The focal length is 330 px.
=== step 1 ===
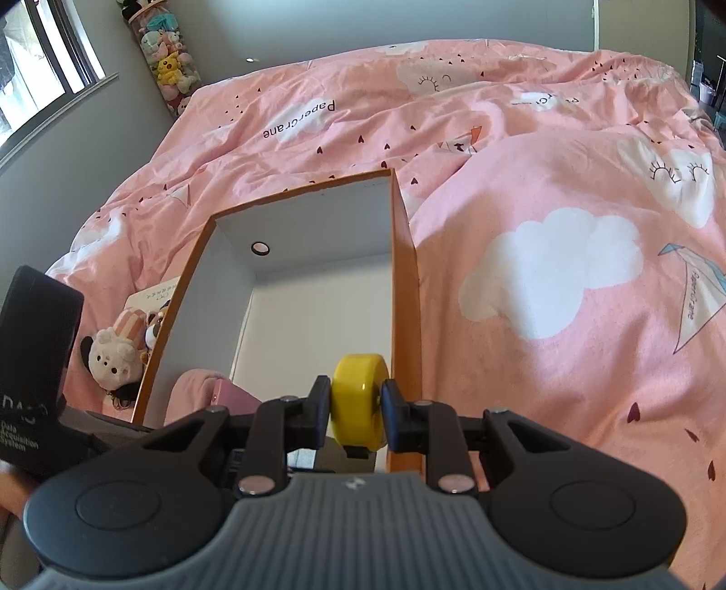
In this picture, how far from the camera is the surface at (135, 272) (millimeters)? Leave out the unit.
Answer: 463
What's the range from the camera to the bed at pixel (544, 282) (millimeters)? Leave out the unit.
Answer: 214
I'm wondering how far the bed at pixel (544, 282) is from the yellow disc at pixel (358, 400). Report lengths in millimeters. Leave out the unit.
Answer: 170
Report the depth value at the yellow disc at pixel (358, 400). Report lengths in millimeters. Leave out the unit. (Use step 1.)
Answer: 123
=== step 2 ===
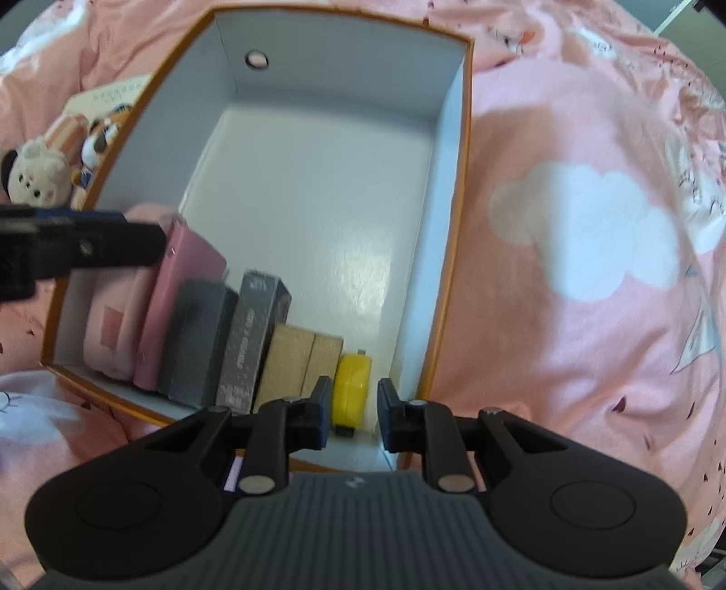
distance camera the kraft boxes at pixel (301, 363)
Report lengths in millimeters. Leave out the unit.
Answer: 197
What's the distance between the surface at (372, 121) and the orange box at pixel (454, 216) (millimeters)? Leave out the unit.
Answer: 187
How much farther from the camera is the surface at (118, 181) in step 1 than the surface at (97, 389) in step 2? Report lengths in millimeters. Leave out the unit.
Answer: 1278
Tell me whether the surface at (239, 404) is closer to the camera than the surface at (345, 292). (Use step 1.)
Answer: yes
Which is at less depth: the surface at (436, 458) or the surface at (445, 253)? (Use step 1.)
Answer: surface at (436, 458)
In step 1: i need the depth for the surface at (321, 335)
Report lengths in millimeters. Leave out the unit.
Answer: 362
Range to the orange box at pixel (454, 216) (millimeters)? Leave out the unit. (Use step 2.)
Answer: 161
